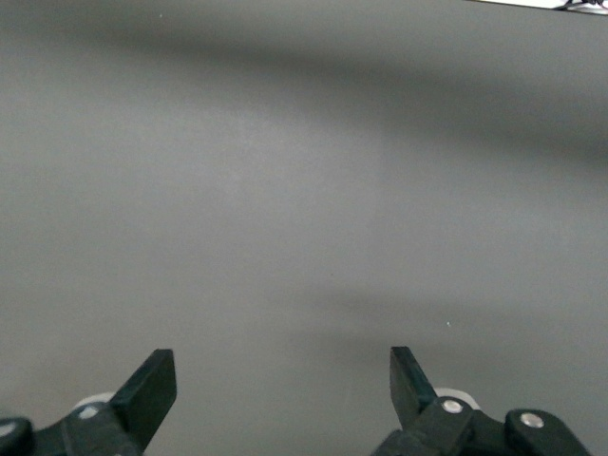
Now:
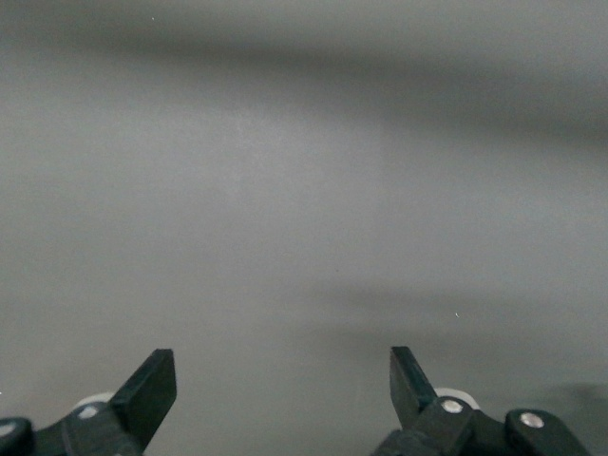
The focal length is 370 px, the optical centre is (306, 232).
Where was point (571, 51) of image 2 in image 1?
[572, 69]
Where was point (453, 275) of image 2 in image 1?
[447, 285]
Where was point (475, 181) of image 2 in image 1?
[473, 192]
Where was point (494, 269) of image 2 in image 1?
[488, 280]
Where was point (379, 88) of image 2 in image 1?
[382, 96]
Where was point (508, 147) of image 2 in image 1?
[507, 160]
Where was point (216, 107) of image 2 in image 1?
[219, 107]
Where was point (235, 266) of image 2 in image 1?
[230, 266]
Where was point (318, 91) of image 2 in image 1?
[321, 96]
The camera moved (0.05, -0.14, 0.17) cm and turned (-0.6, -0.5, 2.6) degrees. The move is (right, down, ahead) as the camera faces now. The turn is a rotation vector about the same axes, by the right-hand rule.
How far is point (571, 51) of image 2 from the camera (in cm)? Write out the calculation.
Same point in image 1: (572, 69)
Lens distortion: small
Corrected for the turn = (572, 69) rotated by (0.6, 0.5, -2.6) degrees = (570, 51)
Shift in x = 570 - 571 = -1 px, too small to triangulate
Depth ≈ 51.9 cm
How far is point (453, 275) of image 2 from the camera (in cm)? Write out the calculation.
Same point in image 1: (447, 285)
Lens distortion: small
Corrected for the turn = (447, 285) rotated by (0.6, 0.5, -2.6) degrees = (453, 275)
Shift in x = 453 - 453 = 0 px, too small to triangulate
Depth ≈ 54.8 cm
